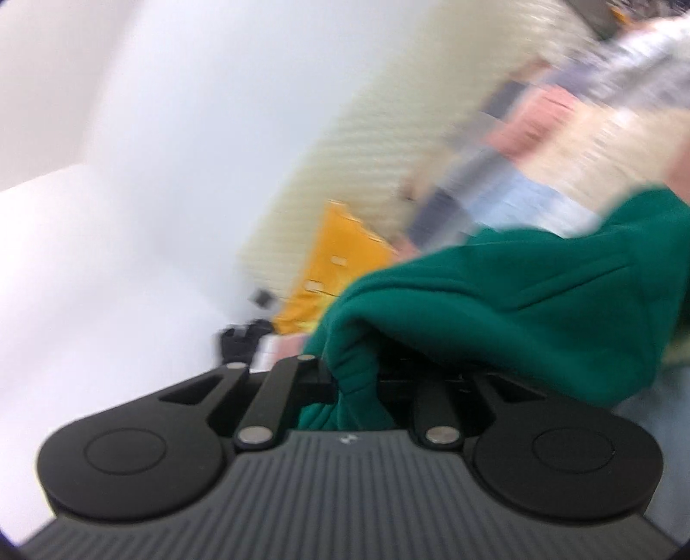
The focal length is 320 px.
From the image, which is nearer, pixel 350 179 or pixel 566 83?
pixel 566 83

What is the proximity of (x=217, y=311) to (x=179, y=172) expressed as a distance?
2.781ft

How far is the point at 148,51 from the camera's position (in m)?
1.18

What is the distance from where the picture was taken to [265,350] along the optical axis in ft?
4.86

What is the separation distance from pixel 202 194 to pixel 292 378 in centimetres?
165.4

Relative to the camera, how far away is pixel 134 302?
1.46 m

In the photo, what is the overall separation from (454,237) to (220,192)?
3.938ft

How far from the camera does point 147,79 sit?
4.121ft

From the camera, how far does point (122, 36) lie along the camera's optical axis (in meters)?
1.14

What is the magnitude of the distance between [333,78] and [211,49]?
2.136 feet

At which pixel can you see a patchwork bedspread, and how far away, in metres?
(538,120), 0.603 metres

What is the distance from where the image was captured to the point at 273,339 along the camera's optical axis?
1.50 meters

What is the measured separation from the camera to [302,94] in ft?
3.85

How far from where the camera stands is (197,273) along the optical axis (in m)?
1.75

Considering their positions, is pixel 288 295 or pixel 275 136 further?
pixel 288 295

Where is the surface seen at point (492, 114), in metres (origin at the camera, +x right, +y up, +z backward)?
(0.431, 0.463, -0.834)

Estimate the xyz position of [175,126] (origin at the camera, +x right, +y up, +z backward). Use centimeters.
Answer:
(-90.5, 72.0, -136.0)

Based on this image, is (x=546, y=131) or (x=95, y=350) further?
(x=95, y=350)
